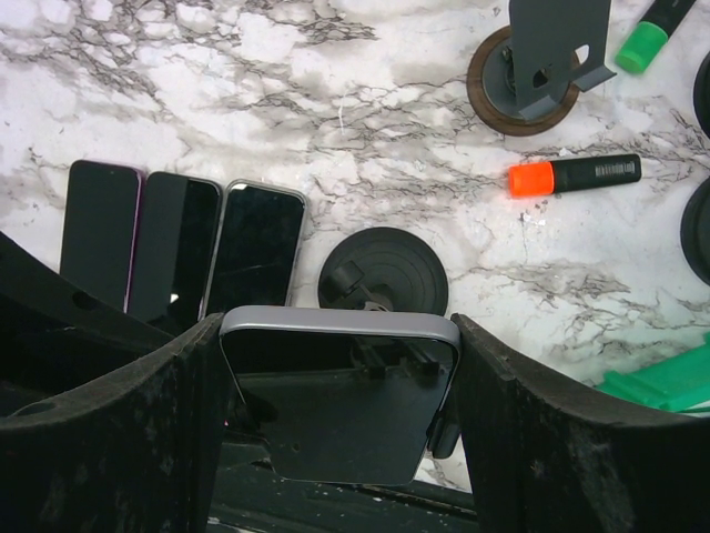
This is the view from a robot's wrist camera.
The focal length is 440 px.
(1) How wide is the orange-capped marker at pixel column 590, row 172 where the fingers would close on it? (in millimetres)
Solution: 24 millimetres
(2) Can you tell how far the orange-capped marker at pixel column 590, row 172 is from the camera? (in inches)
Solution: 13.9 inches
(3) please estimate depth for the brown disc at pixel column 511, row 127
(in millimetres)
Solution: 365 millimetres
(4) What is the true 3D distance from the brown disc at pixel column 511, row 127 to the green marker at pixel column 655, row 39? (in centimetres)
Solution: 12.7 centimetres
